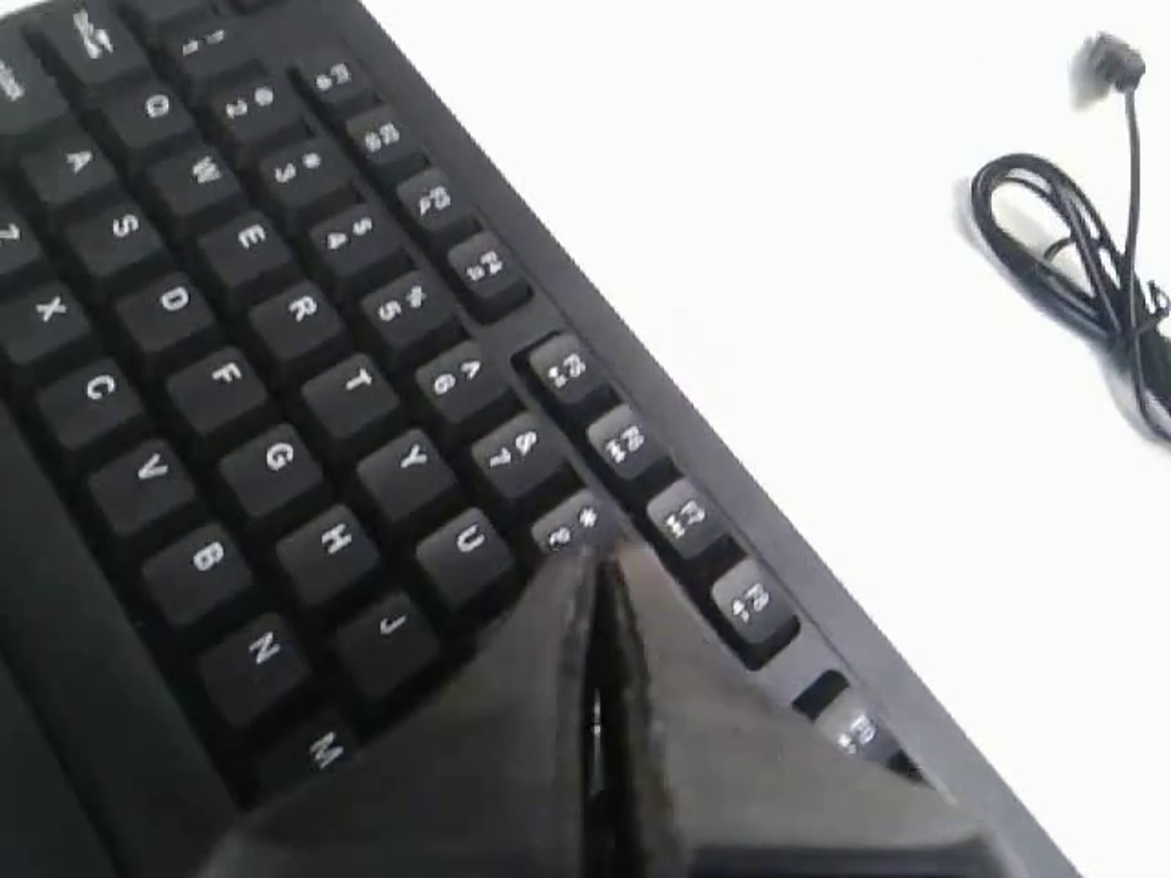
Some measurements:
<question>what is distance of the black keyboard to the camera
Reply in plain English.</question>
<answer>The black keyboard sits 172 millimetres from the camera.</answer>
